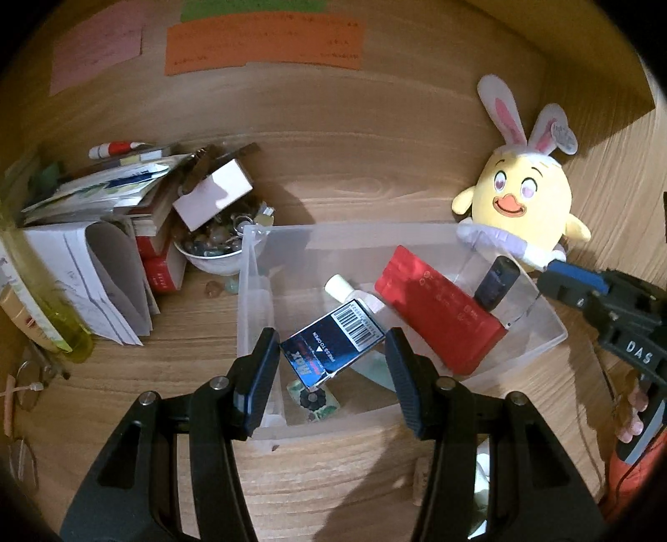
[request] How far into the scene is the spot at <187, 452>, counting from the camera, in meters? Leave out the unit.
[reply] 0.131
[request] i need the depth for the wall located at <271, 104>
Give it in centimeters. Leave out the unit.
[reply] 22.5
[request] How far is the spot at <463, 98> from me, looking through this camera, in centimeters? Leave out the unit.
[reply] 25.4
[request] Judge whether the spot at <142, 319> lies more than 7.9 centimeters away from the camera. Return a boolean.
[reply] True
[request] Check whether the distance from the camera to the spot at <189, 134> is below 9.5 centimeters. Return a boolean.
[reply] False
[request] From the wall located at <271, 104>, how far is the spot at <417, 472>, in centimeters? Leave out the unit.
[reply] 36.1
